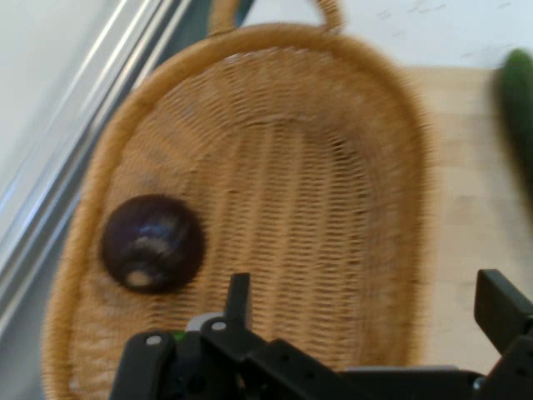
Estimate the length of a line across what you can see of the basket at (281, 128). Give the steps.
True span ≈ 26.0 cm
Edges: (81, 200), (432, 200)
Apparent span = 432 - 81 = 351 px
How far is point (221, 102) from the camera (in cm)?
45.6
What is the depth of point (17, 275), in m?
0.528
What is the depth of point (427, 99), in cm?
44.1
